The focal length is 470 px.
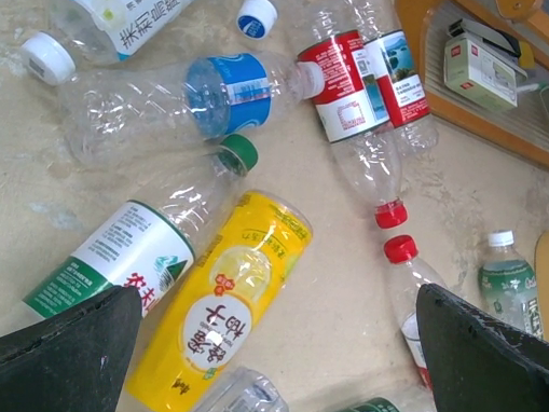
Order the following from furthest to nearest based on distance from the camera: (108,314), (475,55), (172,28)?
(475,55)
(172,28)
(108,314)

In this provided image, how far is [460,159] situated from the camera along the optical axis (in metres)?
0.608

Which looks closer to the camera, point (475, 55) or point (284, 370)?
point (284, 370)

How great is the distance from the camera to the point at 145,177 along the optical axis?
1.210 ft

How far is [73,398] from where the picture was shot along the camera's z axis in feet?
0.345

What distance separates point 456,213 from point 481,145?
12.0 centimetres

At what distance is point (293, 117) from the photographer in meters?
0.458

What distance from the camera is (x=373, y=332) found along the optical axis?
488 millimetres

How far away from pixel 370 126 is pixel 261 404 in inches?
10.21

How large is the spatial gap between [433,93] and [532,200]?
11.40 inches

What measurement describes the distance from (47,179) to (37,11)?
120mm

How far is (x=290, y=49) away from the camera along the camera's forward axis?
0.463m

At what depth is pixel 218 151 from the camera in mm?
374

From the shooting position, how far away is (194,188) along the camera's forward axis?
0.341 m

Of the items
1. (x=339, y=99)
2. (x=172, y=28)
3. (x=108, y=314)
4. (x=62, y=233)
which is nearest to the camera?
(x=108, y=314)

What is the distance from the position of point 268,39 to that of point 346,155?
0.135 metres

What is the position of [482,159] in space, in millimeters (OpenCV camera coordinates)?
(292, -66, 637)

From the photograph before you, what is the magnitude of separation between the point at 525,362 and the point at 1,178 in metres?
0.329

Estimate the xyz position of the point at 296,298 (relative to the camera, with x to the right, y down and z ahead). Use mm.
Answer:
(21, 87, 436)

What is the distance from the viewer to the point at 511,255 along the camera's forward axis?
23.14 inches

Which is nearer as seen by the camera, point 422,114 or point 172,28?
point 172,28

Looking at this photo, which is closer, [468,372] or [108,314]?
[468,372]

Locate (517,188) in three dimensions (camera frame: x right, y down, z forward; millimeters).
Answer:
(367, -27, 682)
